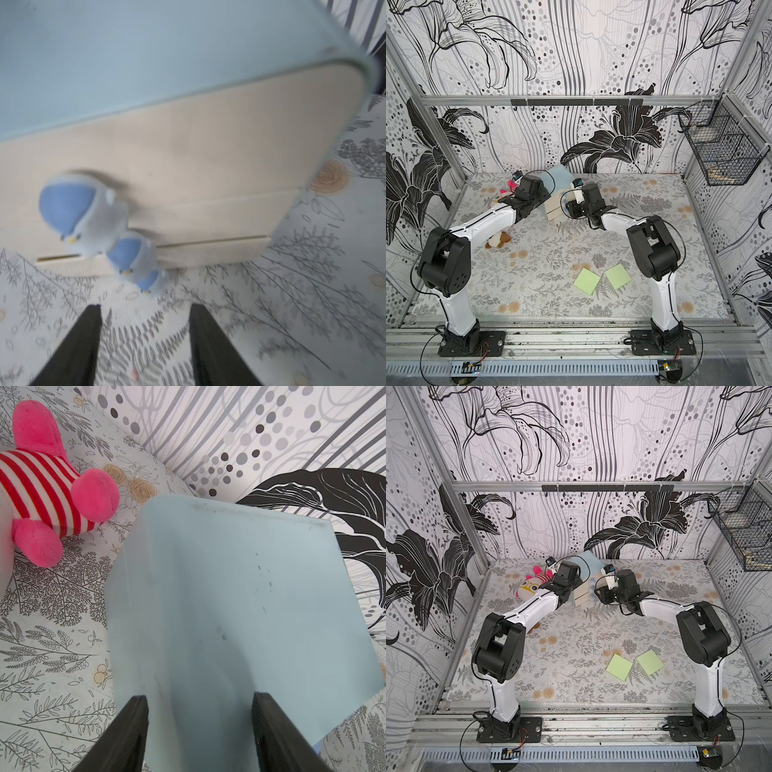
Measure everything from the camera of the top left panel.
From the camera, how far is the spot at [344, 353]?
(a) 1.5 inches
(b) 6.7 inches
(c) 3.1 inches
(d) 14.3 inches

(b) 6.7 inches

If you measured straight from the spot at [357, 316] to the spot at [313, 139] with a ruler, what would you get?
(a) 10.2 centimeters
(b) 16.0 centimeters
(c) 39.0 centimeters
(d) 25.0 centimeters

(b) 16.0 centimeters

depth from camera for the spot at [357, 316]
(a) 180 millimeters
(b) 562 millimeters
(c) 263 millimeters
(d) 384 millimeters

(a) 180 millimeters

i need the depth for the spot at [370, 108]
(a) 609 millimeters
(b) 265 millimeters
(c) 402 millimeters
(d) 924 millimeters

(b) 265 millimeters

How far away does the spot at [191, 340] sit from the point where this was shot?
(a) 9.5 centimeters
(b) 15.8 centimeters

(a) 9.5 centimeters

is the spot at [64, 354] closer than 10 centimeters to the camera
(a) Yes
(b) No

(a) Yes

